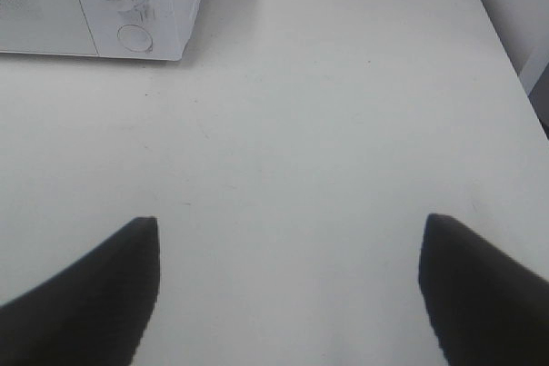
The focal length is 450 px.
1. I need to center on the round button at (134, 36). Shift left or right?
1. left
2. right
1
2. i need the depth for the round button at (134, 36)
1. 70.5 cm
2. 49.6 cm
2
